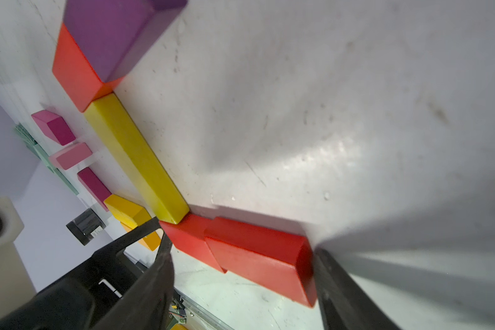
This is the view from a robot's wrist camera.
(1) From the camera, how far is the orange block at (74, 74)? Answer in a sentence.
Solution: Seen from the camera, the orange block at (74, 74) lies at a depth of 0.113 meters.
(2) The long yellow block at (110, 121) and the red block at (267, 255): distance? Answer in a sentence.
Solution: The estimated distance from the red block at (267, 255) to the long yellow block at (110, 121) is 0.112 meters.
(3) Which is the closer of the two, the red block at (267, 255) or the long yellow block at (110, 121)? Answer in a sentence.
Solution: Of the red block at (267, 255) and the long yellow block at (110, 121), the shallower in depth is the red block.
